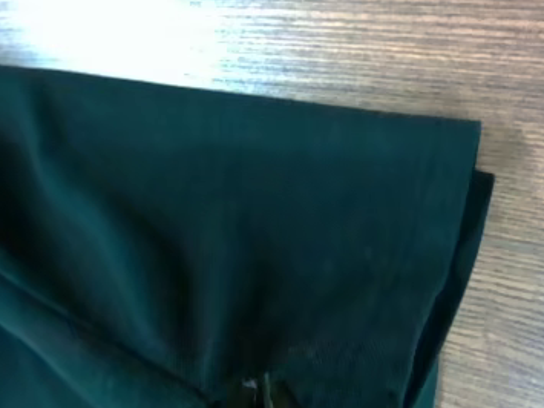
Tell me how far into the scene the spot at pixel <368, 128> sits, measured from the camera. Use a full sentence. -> The spot at pixel <368, 128> lies at roughly 8.4 inches from the camera.
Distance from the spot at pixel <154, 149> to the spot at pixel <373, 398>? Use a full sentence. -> The 3D distance between the spot at pixel <373, 398> and the spot at pixel <154, 149> comes to 6.3 inches.
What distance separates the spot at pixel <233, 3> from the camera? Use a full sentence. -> The distance between the lens and the spot at pixel <233, 3> is 9.0 inches.
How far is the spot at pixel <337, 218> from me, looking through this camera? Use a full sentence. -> In this image, the depth of the spot at pixel <337, 218> is roughly 8.8 inches.
